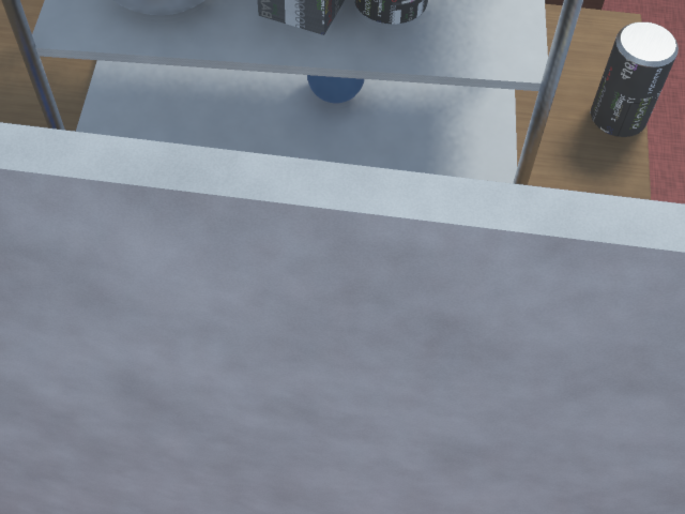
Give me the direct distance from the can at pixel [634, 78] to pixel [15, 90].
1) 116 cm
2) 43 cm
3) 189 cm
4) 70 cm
4
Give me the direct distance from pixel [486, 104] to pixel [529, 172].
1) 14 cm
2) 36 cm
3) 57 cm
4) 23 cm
1
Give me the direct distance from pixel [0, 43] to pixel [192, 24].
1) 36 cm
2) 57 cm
1
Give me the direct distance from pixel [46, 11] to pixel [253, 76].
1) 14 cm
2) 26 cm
2
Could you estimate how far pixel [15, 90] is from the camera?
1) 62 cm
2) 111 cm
2
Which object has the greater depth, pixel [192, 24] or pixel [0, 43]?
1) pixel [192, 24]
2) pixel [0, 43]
2
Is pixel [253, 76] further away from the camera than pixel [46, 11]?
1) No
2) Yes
2
